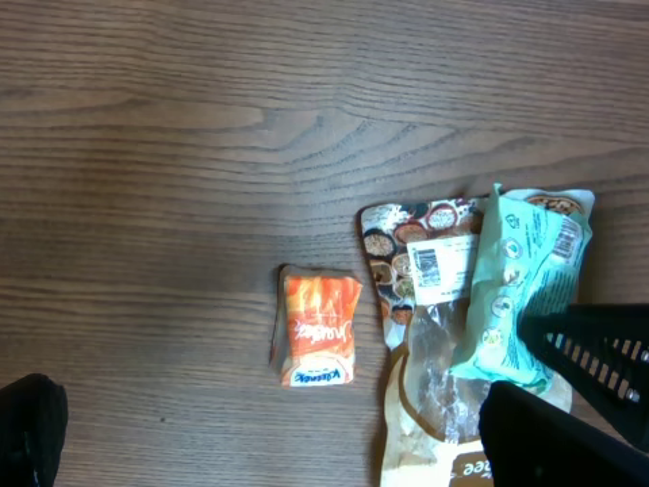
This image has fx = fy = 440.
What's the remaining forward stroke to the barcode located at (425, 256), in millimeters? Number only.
175
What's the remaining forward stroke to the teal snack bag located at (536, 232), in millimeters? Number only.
169
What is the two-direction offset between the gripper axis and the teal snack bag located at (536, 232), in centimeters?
right 16.1 and down 3.7
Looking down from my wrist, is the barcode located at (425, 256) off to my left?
No
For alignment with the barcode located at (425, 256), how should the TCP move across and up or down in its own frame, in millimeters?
right 99 and down 56
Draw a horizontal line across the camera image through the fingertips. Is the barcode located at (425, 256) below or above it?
Above
